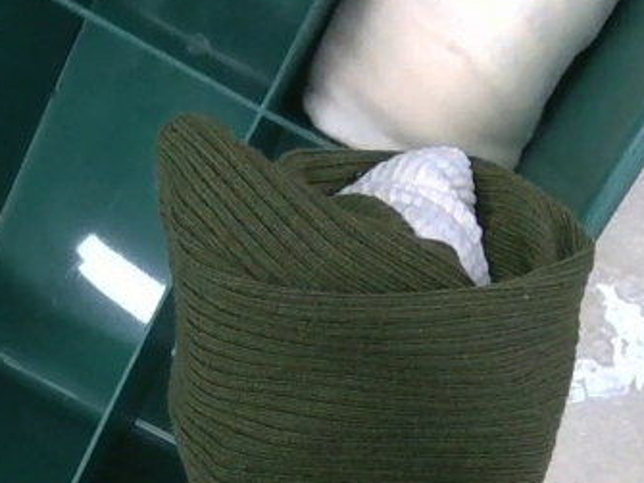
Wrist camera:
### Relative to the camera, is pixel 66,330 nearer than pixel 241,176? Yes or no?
No.

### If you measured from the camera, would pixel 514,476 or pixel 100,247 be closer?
Pixel 514,476.

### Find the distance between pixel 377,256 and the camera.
Approx. 94 mm.

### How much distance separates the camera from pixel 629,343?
Approx. 236 mm.

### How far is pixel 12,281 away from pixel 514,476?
Approx. 184 mm.

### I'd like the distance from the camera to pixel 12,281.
Approx. 242 mm.

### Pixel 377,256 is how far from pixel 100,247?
Approx. 161 mm.

